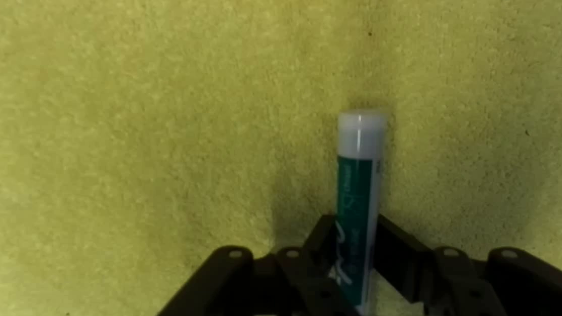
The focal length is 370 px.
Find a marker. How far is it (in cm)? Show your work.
Position in the image: (353, 192)
Endpoints: (336, 211), (378, 212)
Apparent span = √((378 − 336)² + (212 − 211)²) = 42 px
True span ≈ 1.7 cm
Distance from the camera = focal length × true span / apparent span = 370 × 1.7 / 42 = 15.0 cm
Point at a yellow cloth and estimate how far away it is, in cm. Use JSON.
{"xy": [161, 151], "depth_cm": 16.3}
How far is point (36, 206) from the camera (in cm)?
16.9
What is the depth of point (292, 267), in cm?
12.0
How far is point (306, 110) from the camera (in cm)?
16.0
